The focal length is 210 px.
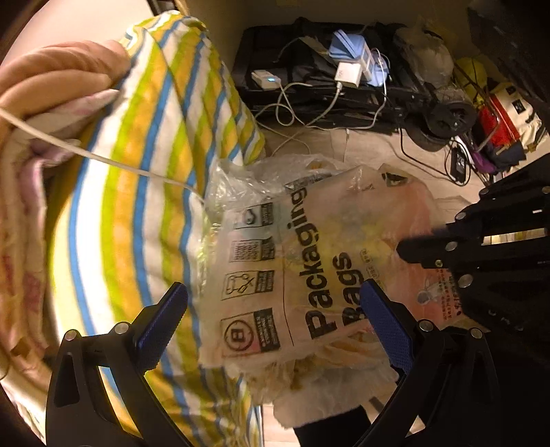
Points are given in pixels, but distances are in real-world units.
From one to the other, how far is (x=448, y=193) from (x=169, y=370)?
32.09 inches

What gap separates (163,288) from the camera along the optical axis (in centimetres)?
15.4

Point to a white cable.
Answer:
[101, 159]

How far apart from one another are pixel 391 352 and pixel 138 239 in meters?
0.174

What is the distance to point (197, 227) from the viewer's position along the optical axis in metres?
0.203

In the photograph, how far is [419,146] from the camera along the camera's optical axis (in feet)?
1.864

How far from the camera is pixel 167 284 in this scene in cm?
16.0

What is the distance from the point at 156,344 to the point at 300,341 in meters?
0.076

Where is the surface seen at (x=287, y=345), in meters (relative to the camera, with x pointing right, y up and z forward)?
(0.008, -0.069, 0.105)

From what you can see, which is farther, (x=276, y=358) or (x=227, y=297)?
(x=227, y=297)

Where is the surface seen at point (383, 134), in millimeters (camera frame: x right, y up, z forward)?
(365, 292, 590)

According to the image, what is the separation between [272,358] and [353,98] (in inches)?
22.44

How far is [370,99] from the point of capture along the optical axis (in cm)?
44.5

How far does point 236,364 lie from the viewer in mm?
104

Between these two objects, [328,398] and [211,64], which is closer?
[328,398]

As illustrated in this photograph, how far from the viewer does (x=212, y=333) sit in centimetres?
11.7

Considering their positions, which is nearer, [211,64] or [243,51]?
[211,64]

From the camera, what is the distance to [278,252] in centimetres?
15.6
